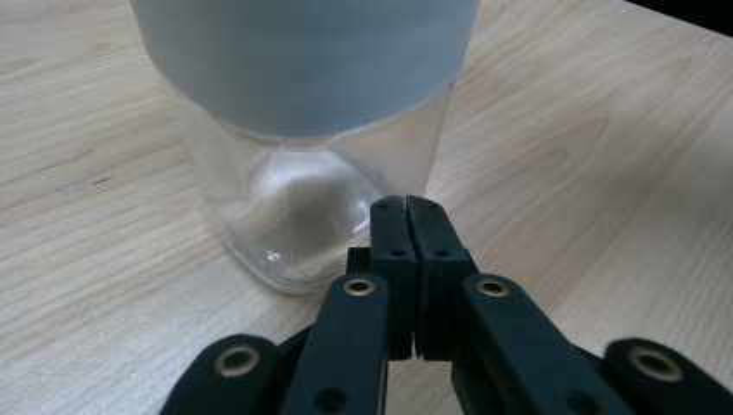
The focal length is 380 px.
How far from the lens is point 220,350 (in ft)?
0.198

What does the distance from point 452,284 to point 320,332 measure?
0.111ft

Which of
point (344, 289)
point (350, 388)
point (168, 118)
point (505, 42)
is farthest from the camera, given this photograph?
point (505, 42)

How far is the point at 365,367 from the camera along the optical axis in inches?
2.16

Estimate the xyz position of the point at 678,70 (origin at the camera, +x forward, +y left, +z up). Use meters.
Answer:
(0.383, -0.321, 0.142)

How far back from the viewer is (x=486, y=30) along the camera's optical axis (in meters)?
0.392

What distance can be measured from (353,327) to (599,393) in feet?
0.119

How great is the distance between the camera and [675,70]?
1.256ft

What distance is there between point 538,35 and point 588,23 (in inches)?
3.47

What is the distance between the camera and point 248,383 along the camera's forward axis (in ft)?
0.176

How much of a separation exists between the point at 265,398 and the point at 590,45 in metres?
0.471

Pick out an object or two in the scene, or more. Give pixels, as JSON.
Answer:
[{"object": "jar", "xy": [294, 215]}, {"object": "lid", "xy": [301, 59]}]

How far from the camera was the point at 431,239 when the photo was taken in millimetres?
91

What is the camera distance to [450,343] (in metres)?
0.086

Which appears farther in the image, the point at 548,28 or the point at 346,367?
the point at 548,28

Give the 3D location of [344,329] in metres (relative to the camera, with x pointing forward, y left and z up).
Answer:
(0.063, 0.004, -0.020)

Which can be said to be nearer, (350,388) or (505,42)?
(350,388)

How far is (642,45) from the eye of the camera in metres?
0.410
